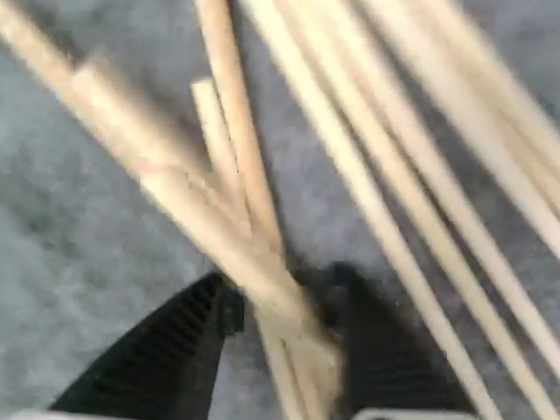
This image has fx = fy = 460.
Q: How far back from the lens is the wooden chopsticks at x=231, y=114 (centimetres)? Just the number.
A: 10.4
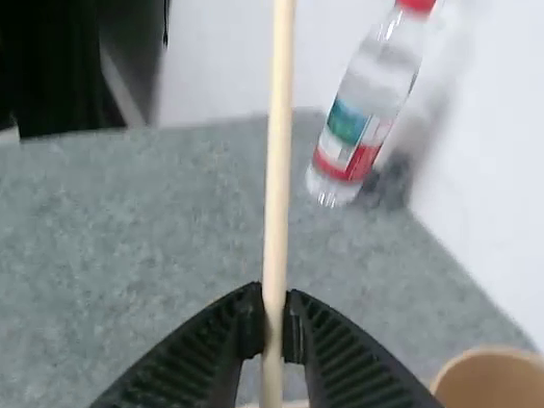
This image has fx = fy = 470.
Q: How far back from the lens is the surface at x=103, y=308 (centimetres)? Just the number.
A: 36.9
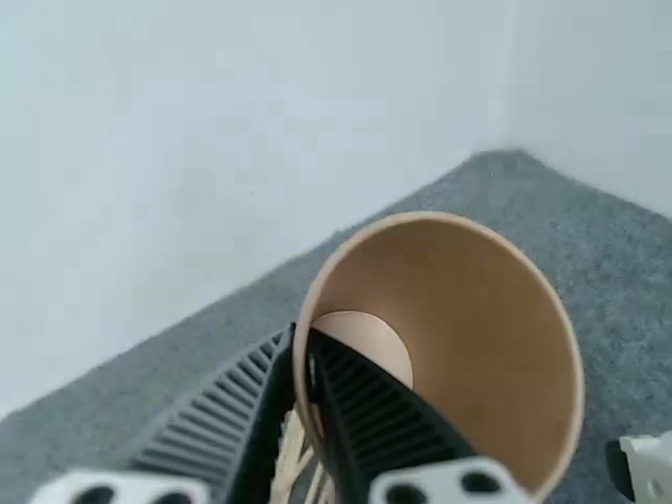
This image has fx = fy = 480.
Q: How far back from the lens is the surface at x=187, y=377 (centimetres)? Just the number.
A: 41.1
